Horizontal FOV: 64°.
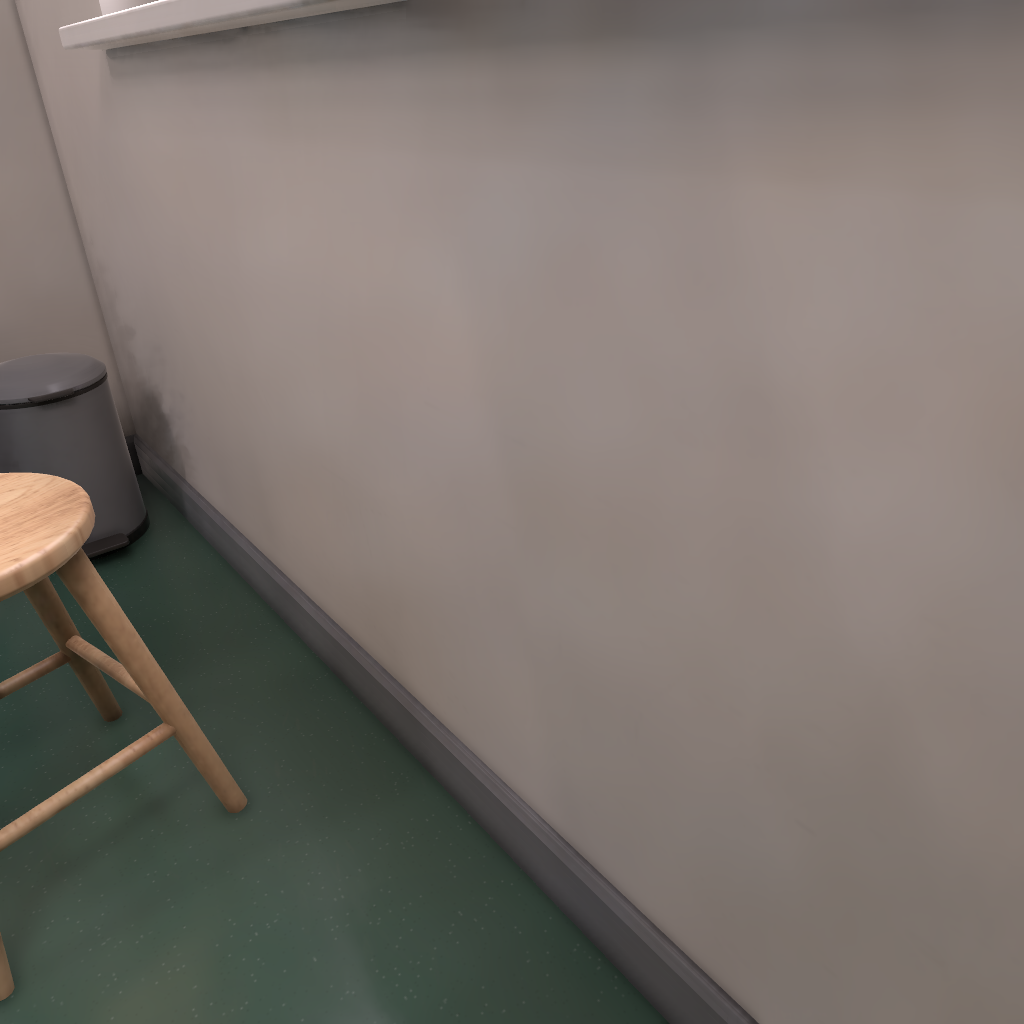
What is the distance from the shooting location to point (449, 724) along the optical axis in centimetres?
105.2

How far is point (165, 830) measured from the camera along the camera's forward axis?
105.9 centimetres

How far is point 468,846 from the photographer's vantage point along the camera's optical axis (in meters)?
1.018

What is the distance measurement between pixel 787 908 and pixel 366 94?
77.1cm

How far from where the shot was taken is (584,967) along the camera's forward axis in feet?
2.872

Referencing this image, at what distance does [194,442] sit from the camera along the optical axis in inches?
62.83

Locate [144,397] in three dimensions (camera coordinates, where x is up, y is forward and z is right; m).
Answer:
(0.254, 1.808, -0.814)

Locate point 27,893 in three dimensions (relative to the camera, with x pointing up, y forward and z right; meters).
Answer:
(-0.460, 0.984, -0.584)

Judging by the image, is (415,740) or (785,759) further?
(415,740)

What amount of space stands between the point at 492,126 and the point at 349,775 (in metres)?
0.860

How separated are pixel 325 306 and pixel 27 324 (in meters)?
1.201

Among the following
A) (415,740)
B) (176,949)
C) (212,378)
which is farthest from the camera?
(212,378)

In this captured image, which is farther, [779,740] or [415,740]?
[415,740]

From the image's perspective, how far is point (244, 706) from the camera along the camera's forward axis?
126.2 cm

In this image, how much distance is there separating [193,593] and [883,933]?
1313mm

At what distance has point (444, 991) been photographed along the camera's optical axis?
0.859 meters

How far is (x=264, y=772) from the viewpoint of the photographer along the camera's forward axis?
114.0 cm

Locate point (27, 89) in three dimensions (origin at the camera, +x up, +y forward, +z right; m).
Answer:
(0.845, 1.633, -0.969)

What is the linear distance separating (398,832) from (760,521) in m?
0.718

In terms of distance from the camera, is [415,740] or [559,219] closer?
[559,219]

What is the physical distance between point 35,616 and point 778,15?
155.0 centimetres

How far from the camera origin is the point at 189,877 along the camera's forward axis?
3.263 feet

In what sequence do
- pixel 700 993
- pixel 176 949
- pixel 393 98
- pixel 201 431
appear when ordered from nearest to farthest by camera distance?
pixel 393 98, pixel 700 993, pixel 176 949, pixel 201 431
